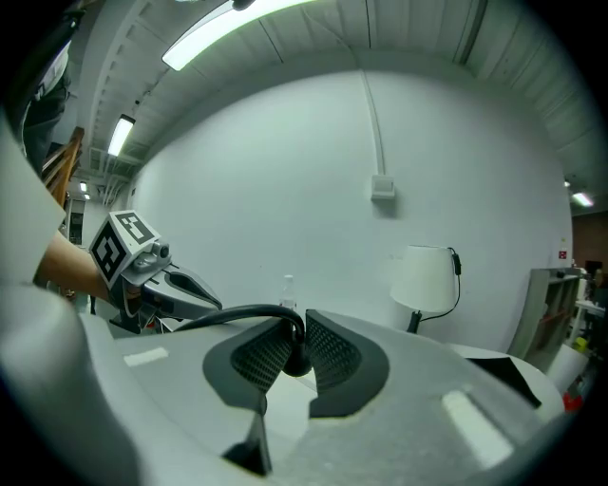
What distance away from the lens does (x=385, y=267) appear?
50.0 centimetres

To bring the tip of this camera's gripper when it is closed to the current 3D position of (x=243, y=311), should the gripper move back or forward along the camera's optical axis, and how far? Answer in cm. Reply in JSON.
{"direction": "back", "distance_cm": 3.4}

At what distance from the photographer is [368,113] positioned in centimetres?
52.5

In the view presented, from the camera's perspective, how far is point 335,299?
552mm

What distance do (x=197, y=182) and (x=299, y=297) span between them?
3.379ft

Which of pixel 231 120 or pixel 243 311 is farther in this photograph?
pixel 231 120

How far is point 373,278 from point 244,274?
0.598 m

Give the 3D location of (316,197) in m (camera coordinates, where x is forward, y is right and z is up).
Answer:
(0.591, 0.059, 0.174)

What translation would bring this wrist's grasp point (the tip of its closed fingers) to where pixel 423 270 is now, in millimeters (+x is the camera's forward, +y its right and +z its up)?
(210, 331, -30)

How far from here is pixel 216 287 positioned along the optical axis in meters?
0.757

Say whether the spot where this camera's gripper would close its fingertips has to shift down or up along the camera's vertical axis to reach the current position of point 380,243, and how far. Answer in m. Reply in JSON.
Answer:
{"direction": "up", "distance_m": 0.037}

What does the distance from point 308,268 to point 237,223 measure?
44.0 centimetres

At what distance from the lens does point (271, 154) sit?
67.0cm

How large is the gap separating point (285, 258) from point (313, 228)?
0.180m

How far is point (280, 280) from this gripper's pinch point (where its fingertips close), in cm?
54.6

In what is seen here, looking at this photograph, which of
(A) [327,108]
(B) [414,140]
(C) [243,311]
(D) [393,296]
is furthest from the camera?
(A) [327,108]

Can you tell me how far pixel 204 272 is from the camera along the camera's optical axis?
0.792 m

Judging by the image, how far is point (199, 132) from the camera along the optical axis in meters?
0.923

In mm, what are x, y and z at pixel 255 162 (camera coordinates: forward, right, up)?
(699, -255, 411)

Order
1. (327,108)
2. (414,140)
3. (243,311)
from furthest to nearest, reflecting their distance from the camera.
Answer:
(327,108), (414,140), (243,311)

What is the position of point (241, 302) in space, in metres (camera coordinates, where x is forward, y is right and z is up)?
(0.695, -0.323, -0.335)

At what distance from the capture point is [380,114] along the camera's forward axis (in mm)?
507

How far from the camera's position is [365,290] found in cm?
51.9

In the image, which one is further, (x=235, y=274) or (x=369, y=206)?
(x=235, y=274)

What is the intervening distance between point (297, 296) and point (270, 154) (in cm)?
70.9

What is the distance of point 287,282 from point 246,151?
0.751 m

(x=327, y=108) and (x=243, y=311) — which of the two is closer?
(x=243, y=311)
